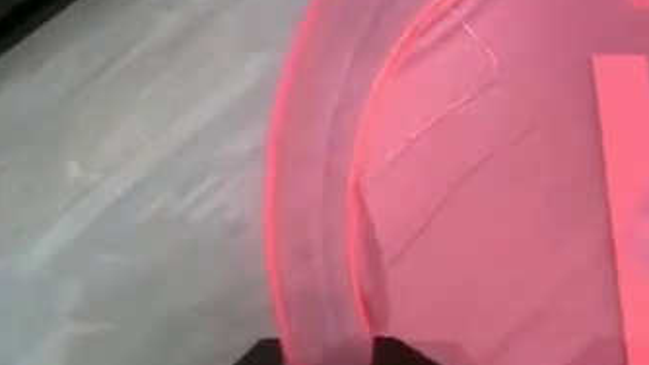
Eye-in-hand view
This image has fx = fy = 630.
> How far is the surface at x=358, y=251 from where the picture was taken (mm)? Number only.
112
> distance from the surface at x=115, y=127 to the surface at x=177, y=191 (mm)? Number only.
15
> How far into the scene is the surface at x=247, y=129, counting from the camera (mm)? Number only.
111
> Tell me the distance from the camera to the surface at x=177, y=191. Answer in mm. Number only.
105
> The surface at x=358, y=251 to the surface at x=22, y=270, how far (mm)? Number only.
57
> Can you tell how far the surface at x=22, y=270 is from the camera (mm)? Number only.
97
> Are the camera and the surface at x=622, y=259 more than 280 millimetres apart?
No
> i need the depth for the surface at x=572, y=360
Answer in mm. Number only.
116
